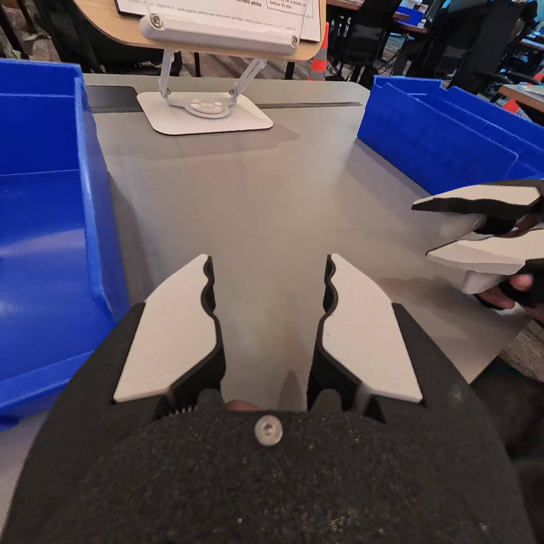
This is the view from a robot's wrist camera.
The distance from the camera to pixel (x=374, y=5) exceeds that to pixel (x=282, y=203) by 174 centimeters.
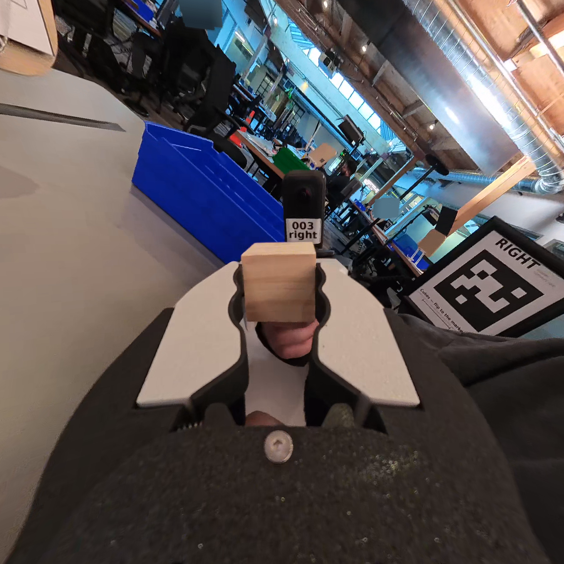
The distance from the camera to pixel (x=372, y=49) exceeds that to pixel (x=554, y=234) by 101 centimeters.
